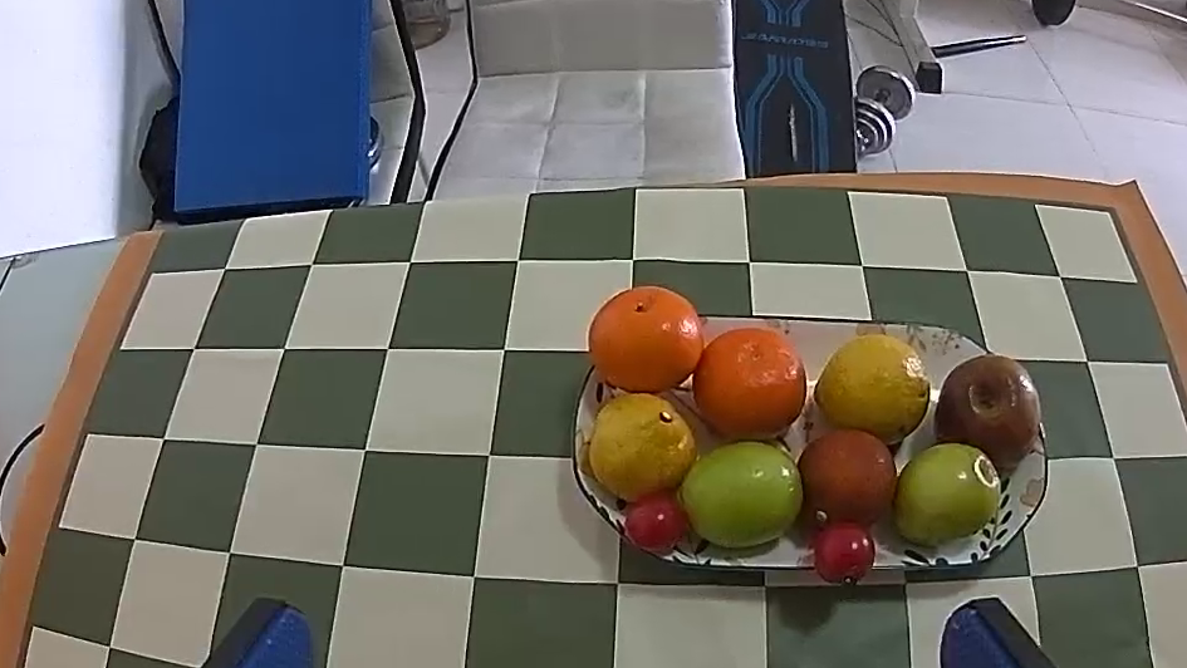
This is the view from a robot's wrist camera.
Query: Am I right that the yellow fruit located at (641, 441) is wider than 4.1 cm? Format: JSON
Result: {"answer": true}
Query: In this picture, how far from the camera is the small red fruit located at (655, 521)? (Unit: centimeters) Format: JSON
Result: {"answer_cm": 37}
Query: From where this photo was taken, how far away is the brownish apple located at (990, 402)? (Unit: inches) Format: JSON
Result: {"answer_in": 15}
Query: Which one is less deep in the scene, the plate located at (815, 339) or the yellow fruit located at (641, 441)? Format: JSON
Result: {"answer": "yellow fruit"}
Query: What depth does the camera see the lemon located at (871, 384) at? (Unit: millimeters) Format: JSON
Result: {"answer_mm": 382}
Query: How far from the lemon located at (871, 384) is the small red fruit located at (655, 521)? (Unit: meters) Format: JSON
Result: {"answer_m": 0.13}
